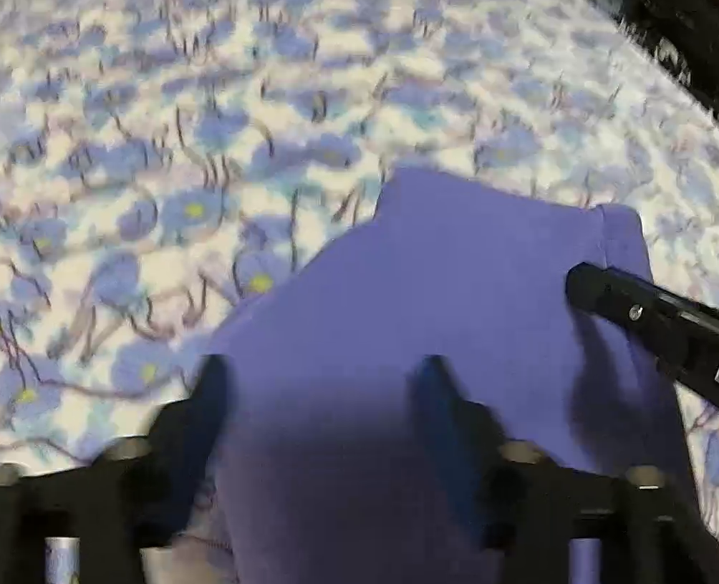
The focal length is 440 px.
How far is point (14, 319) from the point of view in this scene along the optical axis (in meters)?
0.226

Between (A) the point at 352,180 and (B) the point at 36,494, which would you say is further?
(A) the point at 352,180

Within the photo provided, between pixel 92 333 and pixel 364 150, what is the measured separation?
23.6 cm

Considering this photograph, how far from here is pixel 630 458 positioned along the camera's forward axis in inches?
6.17

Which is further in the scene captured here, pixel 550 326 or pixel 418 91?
pixel 418 91

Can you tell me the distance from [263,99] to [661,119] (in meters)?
0.467

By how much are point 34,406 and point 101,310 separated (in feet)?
0.250

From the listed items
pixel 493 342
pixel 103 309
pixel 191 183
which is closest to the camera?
pixel 493 342

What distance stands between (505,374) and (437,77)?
0.326 meters

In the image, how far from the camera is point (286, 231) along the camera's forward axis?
11.23 inches

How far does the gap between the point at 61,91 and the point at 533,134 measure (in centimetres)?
45.9

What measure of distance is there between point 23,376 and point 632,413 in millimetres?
329

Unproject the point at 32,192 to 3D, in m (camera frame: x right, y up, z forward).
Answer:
(-0.257, 0.074, 0.271)

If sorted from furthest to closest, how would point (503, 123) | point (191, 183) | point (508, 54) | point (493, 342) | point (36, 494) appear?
point (508, 54), point (503, 123), point (191, 183), point (493, 342), point (36, 494)

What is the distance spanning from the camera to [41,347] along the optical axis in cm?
22.1

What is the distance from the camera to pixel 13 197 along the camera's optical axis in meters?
0.267

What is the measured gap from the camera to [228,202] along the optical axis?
29.0 cm

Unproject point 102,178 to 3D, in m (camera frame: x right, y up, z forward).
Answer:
(-0.195, 0.084, 0.286)

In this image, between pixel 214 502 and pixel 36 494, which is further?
pixel 214 502

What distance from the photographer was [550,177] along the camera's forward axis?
0.347 meters

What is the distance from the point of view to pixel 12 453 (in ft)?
0.608

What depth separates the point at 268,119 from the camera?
331 millimetres

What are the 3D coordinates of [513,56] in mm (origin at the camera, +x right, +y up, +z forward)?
(184, 265, 435)
